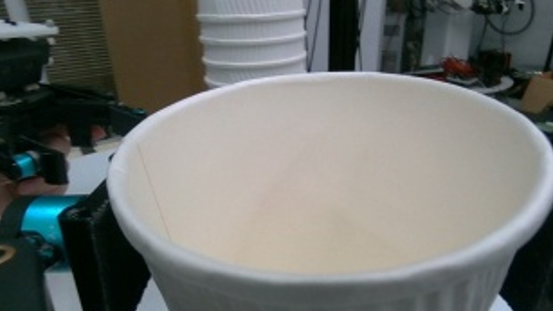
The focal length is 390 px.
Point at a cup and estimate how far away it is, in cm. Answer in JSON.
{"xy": [328, 239], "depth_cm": 12.0}
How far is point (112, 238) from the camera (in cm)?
7.6
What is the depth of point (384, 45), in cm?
291.7
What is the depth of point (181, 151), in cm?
9.5
